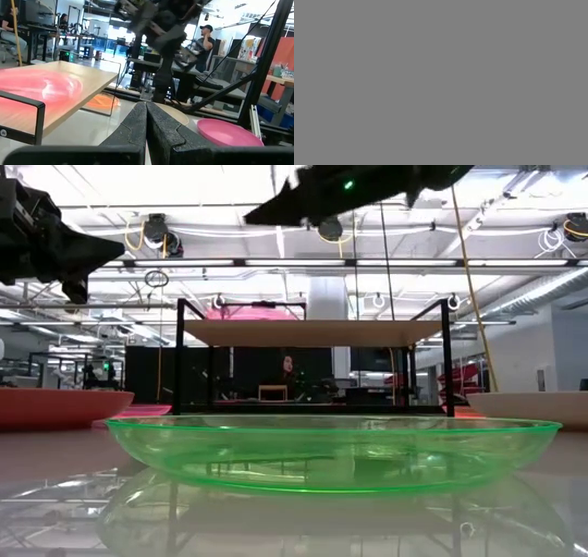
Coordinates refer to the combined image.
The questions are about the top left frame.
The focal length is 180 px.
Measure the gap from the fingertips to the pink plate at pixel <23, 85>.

0.263m

